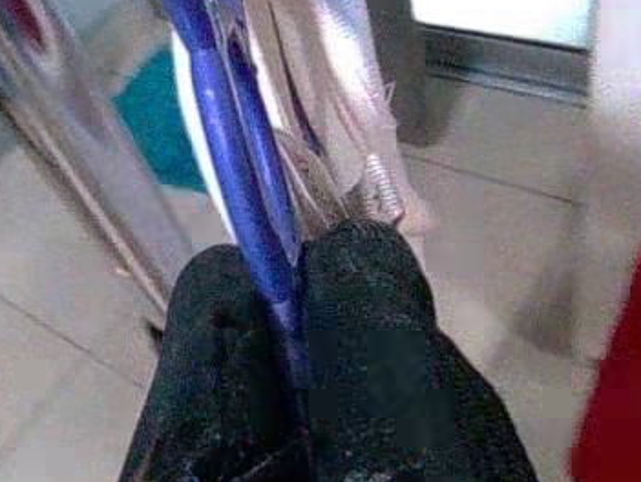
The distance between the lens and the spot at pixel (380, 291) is 7.6 centimetres.
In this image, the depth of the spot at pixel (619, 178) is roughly 61.9 centimetres.
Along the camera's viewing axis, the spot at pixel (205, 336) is 7.2 centimetres out.
